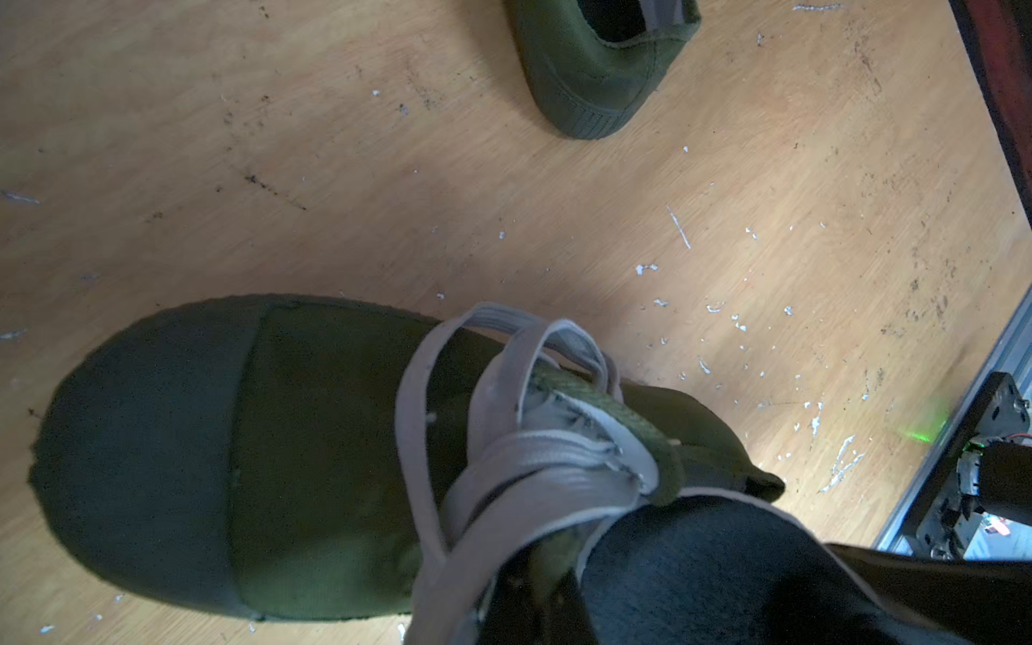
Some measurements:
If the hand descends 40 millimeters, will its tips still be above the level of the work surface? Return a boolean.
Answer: true
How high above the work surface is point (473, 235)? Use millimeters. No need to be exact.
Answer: 0
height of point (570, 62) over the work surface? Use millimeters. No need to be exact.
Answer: 45
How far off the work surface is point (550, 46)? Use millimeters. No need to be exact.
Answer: 41
